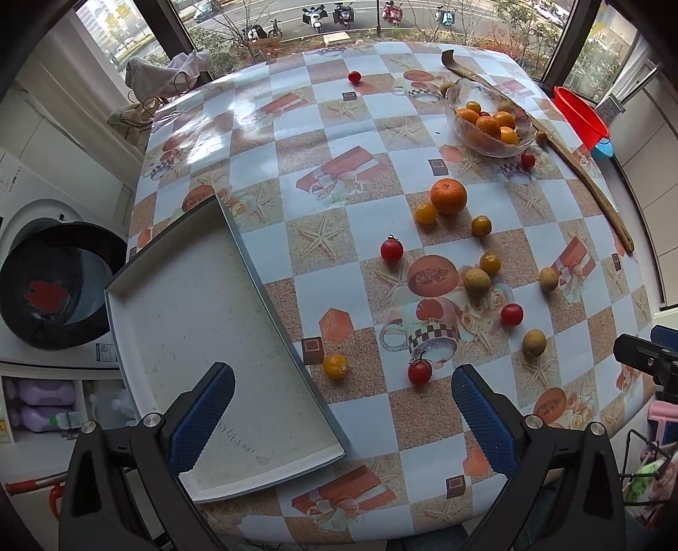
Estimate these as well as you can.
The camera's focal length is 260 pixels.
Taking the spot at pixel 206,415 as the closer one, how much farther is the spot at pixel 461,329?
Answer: roughly 150 mm
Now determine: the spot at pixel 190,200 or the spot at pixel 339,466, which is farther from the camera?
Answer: the spot at pixel 190,200
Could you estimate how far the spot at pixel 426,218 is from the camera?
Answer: roughly 244 mm
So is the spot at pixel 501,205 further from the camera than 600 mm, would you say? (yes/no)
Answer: no
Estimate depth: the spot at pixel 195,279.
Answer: roughly 264 mm
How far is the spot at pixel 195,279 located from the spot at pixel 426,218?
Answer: roughly 257 mm
